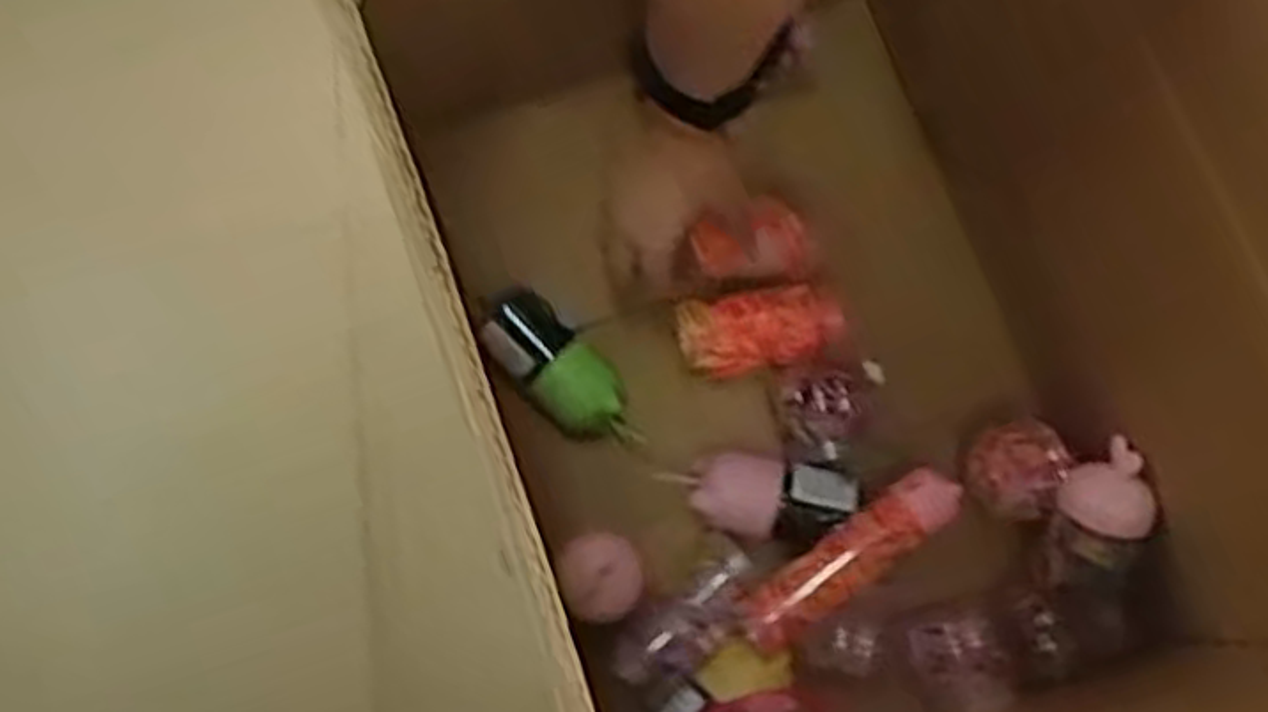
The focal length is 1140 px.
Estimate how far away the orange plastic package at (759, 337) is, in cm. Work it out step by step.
Edges: (677, 345), (845, 317)
Real span ~ 11.6 cm
Span in pixels = sqrt((845 - 677)**2 + (345 - 317)**2) = 170 px
Distance from the camera = focal length * real span / span in pixels = 1140 * 11.6 / 170 = 77.8 cm
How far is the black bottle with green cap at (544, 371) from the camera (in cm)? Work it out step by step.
Edges: (488, 300), (622, 434)
Real span ~ 12.7 cm
Span in pixels = sqrt((622 - 488)**2 + (434 - 300)**2) = 190 px
Distance from the camera = focal length * real span / span in pixels = 1140 * 12.7 / 190 = 76.2 cm
